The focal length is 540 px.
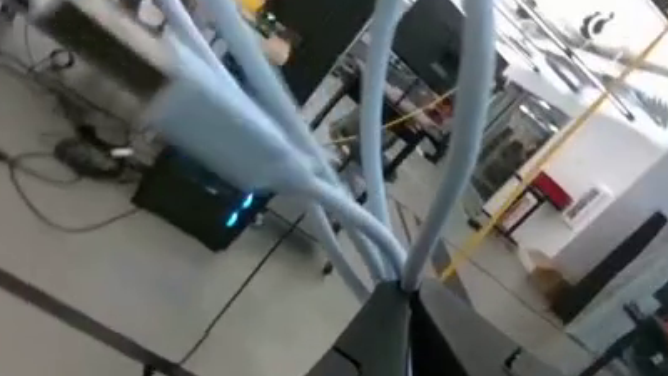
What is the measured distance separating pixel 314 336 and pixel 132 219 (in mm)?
960

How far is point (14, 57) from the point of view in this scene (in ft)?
8.850

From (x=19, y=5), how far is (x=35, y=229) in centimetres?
127.7

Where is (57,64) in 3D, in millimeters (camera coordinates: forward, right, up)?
(2924, -1466, 655)

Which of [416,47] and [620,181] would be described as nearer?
[416,47]

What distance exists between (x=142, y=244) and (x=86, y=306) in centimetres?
47.2

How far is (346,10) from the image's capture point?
2779 mm

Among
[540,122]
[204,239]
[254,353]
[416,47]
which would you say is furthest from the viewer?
[540,122]

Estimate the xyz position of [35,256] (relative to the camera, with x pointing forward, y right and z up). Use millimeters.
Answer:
(1777, -972, -225)

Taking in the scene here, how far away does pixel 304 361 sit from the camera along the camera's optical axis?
2269 millimetres

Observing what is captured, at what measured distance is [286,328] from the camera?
93.67 inches

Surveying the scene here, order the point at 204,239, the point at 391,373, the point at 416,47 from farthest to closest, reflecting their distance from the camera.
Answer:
1. the point at 416,47
2. the point at 204,239
3. the point at 391,373

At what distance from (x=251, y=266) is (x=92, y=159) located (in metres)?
0.853

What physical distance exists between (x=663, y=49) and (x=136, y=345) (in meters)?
4.265

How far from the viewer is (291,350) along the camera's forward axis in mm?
2283

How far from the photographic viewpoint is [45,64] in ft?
9.343

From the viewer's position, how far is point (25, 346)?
150.1 cm

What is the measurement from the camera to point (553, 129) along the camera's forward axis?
466.8 cm

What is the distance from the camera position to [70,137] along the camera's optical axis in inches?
96.33

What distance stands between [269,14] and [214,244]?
121.1cm

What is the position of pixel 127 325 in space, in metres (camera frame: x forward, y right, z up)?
(1.793, -0.684, -0.457)

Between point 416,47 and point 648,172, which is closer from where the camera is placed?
point 416,47
